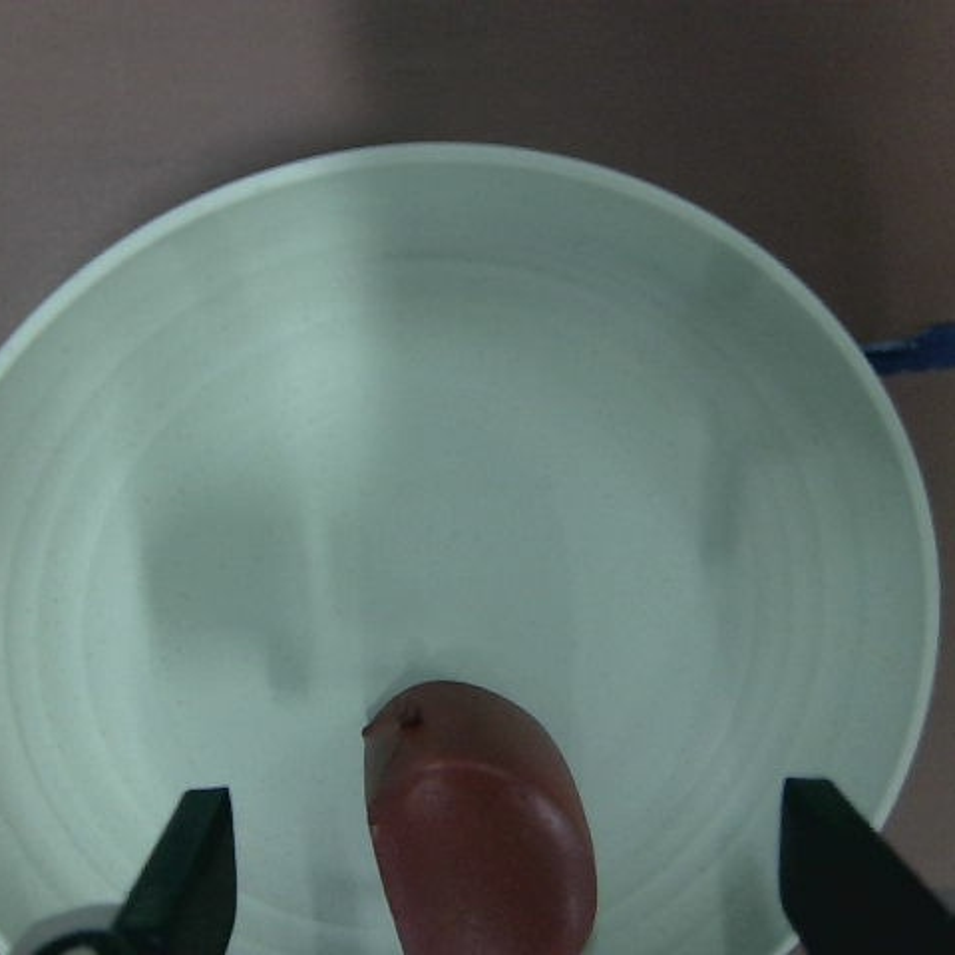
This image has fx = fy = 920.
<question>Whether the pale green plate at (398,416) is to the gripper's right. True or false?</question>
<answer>False</answer>
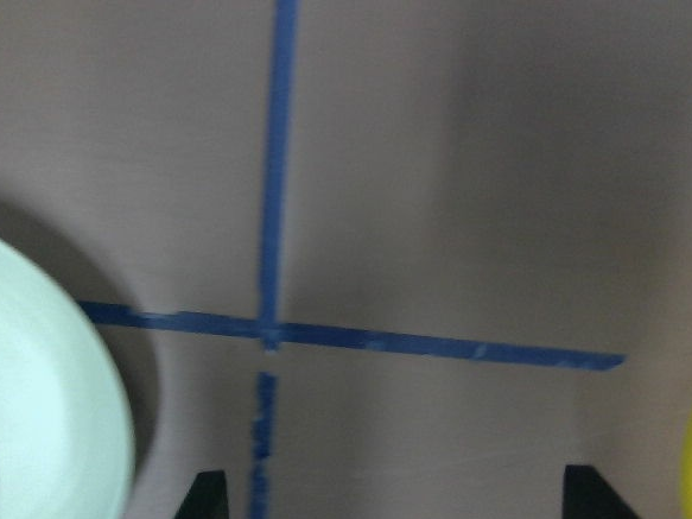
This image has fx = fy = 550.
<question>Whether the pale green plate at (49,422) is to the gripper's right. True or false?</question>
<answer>False</answer>
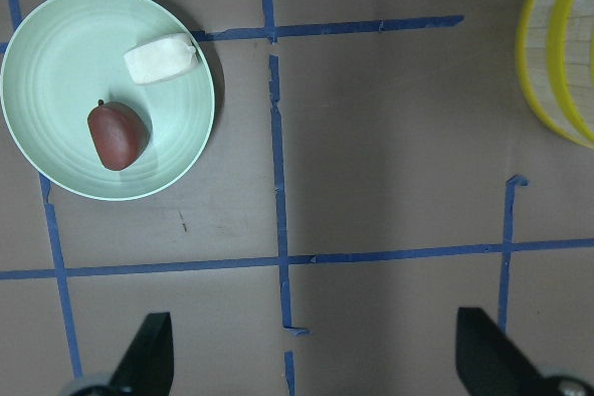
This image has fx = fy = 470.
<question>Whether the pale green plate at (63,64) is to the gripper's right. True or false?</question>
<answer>False</answer>
